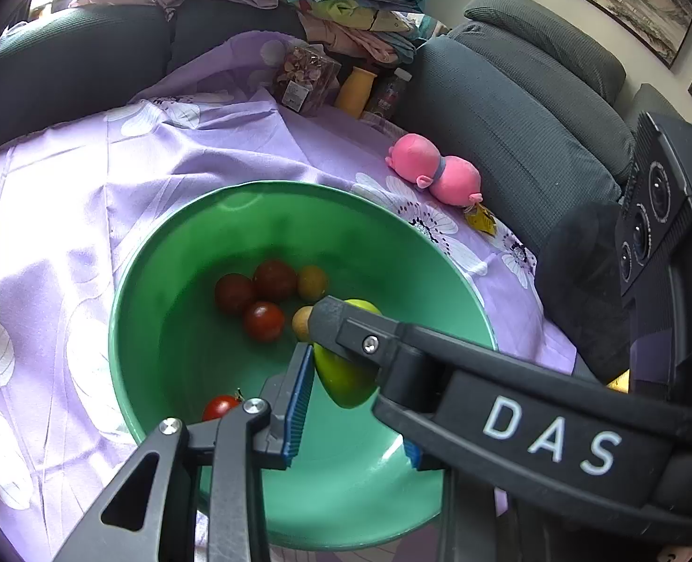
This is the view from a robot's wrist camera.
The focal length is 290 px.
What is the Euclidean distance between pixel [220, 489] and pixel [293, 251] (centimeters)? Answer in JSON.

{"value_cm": 18.4}

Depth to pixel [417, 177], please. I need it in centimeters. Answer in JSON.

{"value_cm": 43.3}

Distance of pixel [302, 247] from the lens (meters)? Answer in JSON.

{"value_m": 0.219}

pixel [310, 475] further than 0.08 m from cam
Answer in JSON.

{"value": true}

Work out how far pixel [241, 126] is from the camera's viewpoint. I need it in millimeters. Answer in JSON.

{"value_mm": 332}

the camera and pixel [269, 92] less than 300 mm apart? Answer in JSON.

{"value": false}

